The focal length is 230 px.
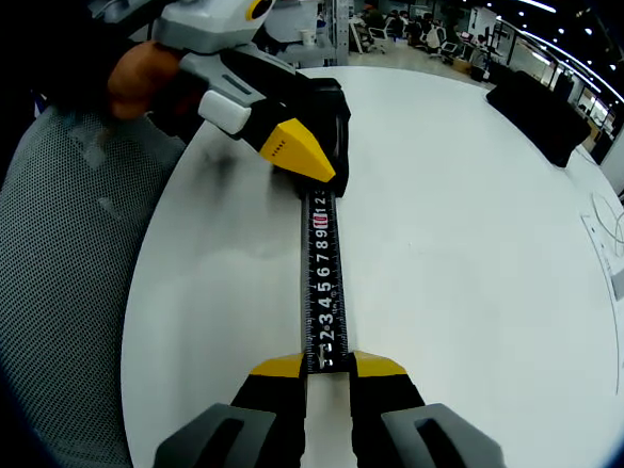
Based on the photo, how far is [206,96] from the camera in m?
0.11

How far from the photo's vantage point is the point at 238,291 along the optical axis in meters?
0.15

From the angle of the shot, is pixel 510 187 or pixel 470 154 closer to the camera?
pixel 510 187

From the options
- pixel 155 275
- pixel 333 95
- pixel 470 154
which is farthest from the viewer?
pixel 470 154

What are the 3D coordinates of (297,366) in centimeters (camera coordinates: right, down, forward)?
(-0.7, 5.7, 8.6)

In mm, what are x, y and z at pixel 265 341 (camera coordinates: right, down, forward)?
(-30, 67, 128)

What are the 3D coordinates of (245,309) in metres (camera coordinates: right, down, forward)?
(-0.044, 0.050, 0.140)

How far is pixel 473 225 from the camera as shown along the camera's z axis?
16.0 centimetres

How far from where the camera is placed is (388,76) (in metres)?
0.36

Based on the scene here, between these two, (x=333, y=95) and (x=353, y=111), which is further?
(x=353, y=111)

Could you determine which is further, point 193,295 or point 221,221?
point 221,221

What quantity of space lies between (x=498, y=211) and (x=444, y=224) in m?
0.07

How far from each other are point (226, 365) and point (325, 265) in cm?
9.2

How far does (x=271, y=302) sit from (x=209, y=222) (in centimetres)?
9.4

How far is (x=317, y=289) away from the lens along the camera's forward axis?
0.429 feet

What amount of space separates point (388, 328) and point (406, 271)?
42 mm

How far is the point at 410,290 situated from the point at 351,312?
4.2 centimetres

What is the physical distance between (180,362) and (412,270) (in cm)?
17.7

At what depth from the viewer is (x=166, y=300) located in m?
0.15

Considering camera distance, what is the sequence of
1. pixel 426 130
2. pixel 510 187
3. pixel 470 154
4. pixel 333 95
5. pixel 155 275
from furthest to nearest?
pixel 426 130 → pixel 470 154 → pixel 510 187 → pixel 155 275 → pixel 333 95

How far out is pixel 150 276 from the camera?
0.528 ft

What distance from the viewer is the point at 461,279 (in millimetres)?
136

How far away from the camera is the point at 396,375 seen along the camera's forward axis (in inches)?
2.87
